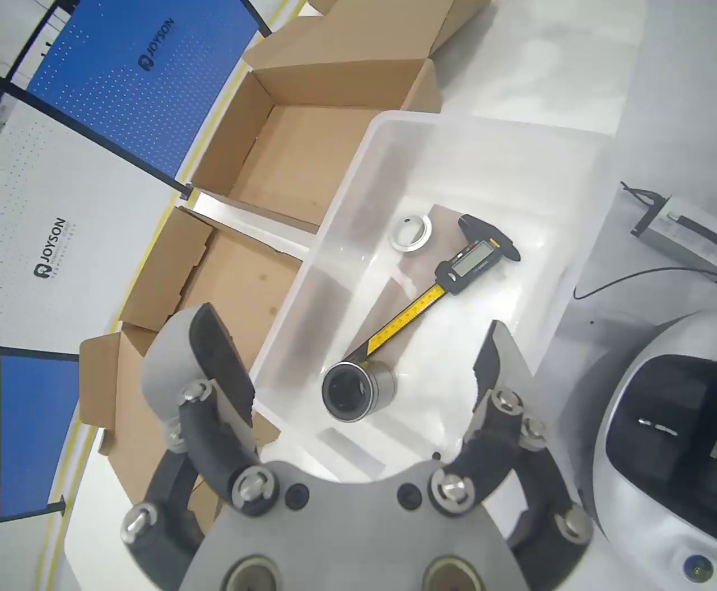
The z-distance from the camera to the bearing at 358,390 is 22.8 cm.
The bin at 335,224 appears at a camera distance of 24.9 cm.
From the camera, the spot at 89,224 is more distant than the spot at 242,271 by 128.6 cm.
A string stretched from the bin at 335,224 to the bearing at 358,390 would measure 15.1 cm.
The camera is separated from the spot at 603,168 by 17.0 cm.
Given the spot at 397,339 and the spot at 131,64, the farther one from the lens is the spot at 131,64.
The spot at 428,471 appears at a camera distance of 6.4 cm.
